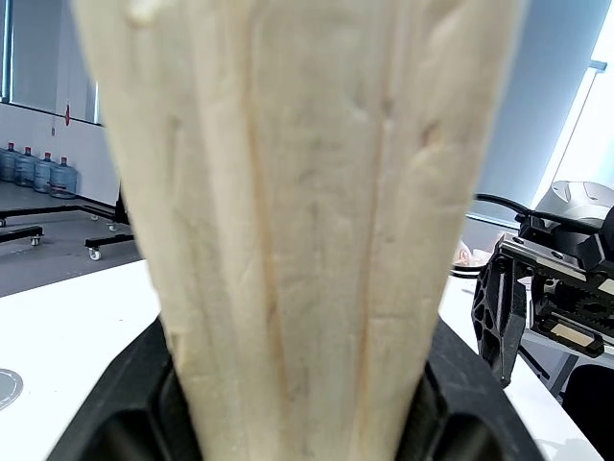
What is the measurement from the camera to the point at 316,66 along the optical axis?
0.116 feet

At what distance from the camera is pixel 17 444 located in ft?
0.635

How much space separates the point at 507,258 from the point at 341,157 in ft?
0.583

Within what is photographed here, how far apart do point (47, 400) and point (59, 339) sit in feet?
0.280

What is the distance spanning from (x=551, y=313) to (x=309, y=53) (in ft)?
0.631

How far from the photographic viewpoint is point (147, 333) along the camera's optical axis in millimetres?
65

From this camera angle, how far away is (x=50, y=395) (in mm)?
238

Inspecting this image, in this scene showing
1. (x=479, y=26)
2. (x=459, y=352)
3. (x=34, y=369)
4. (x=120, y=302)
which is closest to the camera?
(x=479, y=26)

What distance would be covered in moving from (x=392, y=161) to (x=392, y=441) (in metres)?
0.057

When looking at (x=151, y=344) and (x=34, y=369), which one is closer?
(x=151, y=344)

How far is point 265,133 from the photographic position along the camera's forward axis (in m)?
0.038

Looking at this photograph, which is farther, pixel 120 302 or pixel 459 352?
pixel 120 302

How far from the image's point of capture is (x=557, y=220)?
184mm

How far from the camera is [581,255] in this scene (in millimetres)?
161

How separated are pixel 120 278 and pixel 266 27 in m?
0.509

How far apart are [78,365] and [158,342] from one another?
11.58 inches

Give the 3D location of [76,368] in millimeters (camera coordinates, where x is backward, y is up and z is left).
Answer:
(-272, -109, 215)

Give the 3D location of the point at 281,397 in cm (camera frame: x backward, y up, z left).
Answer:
(-5.8, -2.9, 0.5)

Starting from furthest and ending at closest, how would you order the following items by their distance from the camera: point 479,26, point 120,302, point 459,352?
point 120,302, point 459,352, point 479,26

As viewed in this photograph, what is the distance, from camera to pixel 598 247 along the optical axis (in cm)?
16.0

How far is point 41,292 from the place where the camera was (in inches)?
14.52

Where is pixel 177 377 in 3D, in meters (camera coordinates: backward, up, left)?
(-0.057, -0.025, 0.025)
